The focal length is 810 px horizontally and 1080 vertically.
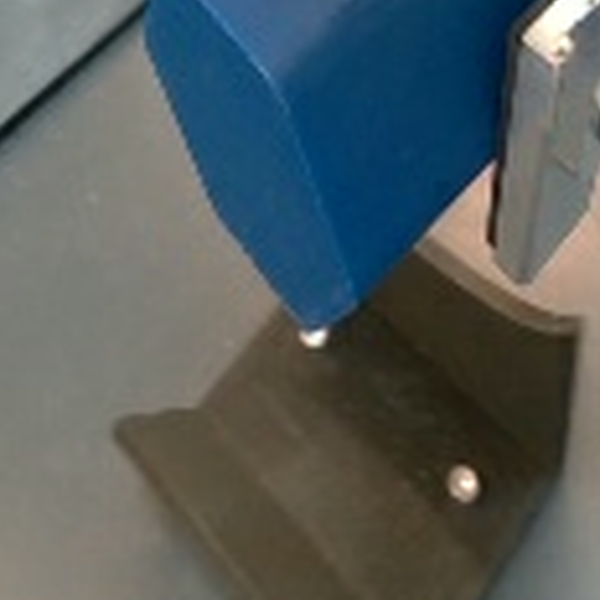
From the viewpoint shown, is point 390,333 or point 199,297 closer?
point 390,333

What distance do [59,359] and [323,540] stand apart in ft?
0.44

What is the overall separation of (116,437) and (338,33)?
0.680ft

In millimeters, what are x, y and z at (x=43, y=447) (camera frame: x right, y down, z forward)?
(-101, 44, 335)

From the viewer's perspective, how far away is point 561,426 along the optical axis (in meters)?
0.26

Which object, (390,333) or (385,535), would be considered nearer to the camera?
(385,535)

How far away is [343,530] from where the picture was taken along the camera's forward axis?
0.943ft

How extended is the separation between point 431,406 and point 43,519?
15.2 centimetres

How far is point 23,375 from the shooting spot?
1.157ft

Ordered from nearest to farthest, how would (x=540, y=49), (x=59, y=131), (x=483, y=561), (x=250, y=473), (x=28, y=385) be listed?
(x=540, y=49), (x=483, y=561), (x=250, y=473), (x=28, y=385), (x=59, y=131)

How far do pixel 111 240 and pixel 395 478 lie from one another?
162 millimetres

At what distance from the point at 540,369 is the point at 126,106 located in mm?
246

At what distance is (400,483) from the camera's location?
0.954 ft

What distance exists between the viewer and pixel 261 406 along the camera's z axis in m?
0.32

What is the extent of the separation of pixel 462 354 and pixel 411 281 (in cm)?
2.7

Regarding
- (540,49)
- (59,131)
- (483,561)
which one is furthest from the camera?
(59,131)

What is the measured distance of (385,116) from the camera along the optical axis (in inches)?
4.34

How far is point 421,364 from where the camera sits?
309 mm

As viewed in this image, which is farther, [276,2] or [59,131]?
[59,131]

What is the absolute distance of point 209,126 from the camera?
12.4cm

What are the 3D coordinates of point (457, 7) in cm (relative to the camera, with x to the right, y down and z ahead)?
(2.2, -3.1, 11.0)

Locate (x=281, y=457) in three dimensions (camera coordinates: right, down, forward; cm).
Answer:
(-0.6, 4.4, 30.5)

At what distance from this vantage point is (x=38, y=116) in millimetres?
421
